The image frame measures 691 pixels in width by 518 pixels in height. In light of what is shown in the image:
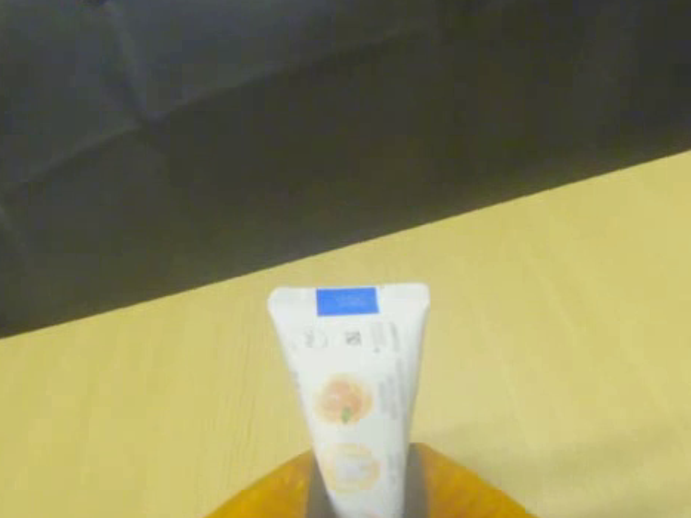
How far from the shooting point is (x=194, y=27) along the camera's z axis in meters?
0.397

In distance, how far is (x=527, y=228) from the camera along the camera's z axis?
414 millimetres

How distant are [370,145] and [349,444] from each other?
410 mm

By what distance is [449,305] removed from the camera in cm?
36.7

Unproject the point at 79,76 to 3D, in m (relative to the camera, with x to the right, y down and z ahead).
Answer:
(-0.288, -0.220, 0.418)

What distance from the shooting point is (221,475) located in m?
0.291

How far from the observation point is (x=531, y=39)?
1.382 feet

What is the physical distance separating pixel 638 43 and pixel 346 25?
344 mm

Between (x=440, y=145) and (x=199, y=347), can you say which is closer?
(x=199, y=347)

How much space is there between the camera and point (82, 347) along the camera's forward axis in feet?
1.524

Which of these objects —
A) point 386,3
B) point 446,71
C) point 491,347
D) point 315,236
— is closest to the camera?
point 491,347

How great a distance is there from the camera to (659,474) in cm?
19.8

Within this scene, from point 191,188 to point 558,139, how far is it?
16.66 inches

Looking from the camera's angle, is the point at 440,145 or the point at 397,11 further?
the point at 440,145

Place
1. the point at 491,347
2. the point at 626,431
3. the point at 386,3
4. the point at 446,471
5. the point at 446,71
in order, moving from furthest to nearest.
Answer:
the point at 446,71
the point at 386,3
the point at 491,347
the point at 626,431
the point at 446,471

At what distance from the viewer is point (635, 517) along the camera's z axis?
184 millimetres

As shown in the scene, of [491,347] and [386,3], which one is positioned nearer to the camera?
[491,347]

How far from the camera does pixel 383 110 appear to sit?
462 millimetres

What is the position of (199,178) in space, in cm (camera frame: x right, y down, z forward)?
(-16.1, -9.9, 49.7)

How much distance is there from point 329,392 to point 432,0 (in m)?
0.428

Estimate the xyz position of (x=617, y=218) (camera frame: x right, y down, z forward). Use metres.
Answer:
(0.249, -0.042, 0.385)

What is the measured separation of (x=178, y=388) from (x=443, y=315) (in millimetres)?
231

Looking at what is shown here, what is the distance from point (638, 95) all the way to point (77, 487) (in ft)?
2.437
